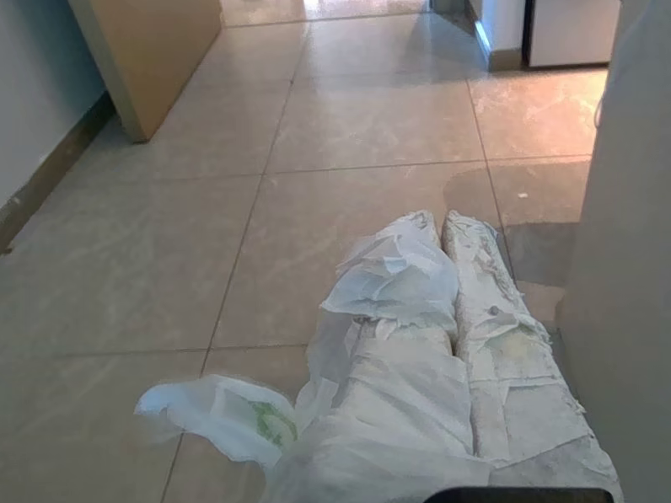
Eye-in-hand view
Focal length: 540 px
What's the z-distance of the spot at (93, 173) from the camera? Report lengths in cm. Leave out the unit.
164.2

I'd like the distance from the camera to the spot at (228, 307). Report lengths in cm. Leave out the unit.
115.2

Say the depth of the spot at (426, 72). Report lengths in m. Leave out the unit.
1.904

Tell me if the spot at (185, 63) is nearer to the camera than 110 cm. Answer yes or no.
no

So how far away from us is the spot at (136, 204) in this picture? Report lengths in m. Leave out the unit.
1.496

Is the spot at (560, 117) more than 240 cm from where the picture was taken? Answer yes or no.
no

